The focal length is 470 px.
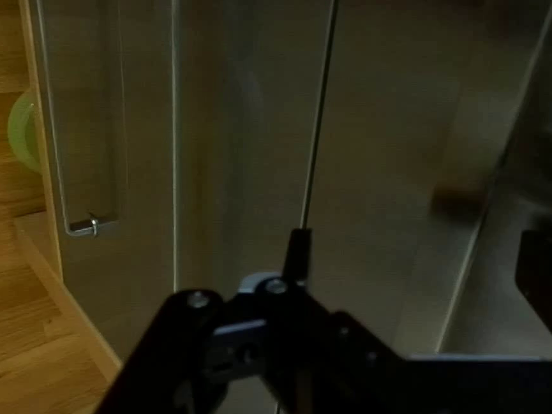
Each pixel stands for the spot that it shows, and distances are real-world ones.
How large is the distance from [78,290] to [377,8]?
1.921ft

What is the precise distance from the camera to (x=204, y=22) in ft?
0.861

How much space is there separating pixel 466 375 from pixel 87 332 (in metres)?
0.633

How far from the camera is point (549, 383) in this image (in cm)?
8.4

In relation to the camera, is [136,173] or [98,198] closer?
[136,173]

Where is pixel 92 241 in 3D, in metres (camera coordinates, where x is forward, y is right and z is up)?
(0.568, -0.210, -0.040)

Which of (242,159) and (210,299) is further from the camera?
(242,159)

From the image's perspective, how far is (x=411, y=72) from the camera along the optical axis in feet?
0.583

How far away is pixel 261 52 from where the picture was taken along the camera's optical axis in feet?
0.795

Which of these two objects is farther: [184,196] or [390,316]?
[184,196]

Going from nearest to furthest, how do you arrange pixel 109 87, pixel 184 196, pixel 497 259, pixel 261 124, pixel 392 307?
pixel 497 259, pixel 392 307, pixel 261 124, pixel 184 196, pixel 109 87

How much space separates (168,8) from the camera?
256 mm

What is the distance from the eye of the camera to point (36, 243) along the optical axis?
78.6cm

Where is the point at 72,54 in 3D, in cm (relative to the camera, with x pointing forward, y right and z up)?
(43.3, -17.7, 13.5)

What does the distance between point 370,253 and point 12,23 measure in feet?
2.384

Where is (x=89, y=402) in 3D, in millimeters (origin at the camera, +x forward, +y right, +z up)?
(1148, -428, -454)

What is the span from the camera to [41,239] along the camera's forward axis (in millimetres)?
793

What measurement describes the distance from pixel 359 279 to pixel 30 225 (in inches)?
29.52

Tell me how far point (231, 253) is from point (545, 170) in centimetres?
21.3

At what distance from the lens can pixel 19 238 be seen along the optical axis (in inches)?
33.30

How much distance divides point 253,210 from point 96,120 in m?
0.255

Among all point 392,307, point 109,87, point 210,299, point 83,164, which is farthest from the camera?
point 83,164

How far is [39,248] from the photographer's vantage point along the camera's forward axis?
2.529ft
